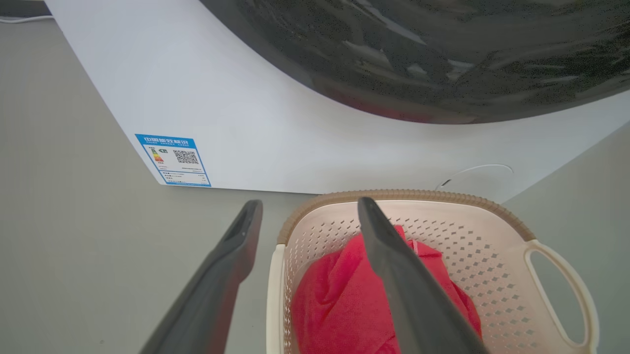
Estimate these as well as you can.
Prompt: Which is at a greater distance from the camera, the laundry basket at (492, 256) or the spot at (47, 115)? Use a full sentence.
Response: From the camera's viewpoint, the farther of the laundry basket at (492, 256) and the spot at (47, 115) is the spot at (47, 115).

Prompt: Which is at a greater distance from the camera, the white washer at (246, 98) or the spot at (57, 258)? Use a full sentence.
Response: From the camera's viewpoint, the farther of the white washer at (246, 98) and the spot at (57, 258) is the spot at (57, 258).

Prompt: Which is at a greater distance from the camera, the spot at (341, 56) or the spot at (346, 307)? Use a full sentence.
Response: From the camera's viewpoint, the farther of the spot at (341, 56) and the spot at (346, 307) is the spot at (346, 307).

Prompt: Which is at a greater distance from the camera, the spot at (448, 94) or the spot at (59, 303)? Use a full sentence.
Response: From the camera's viewpoint, the farther of the spot at (448, 94) and the spot at (59, 303) is the spot at (59, 303).

